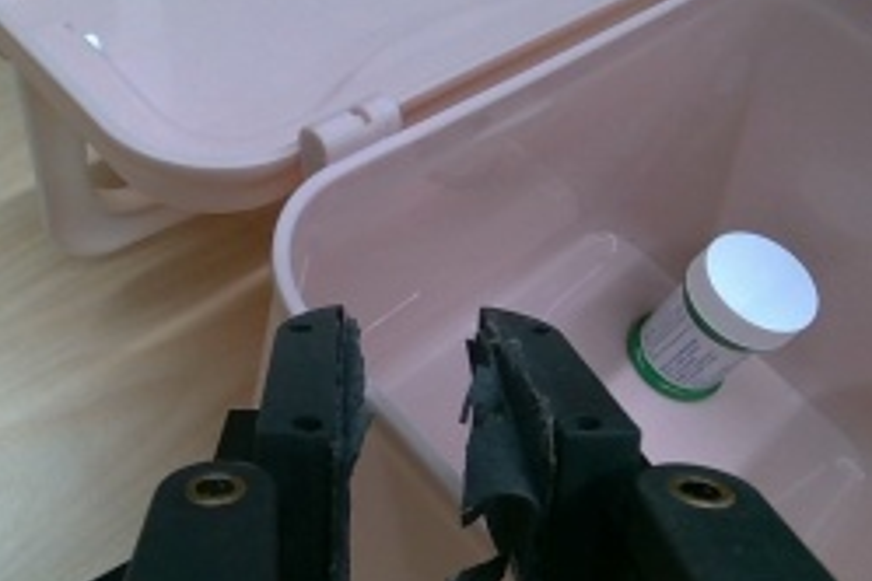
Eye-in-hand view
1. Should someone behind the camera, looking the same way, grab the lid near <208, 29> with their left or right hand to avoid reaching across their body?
Left
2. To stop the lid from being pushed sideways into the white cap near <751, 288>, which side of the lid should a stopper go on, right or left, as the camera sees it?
Right
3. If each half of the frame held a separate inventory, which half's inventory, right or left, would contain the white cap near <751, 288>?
Right
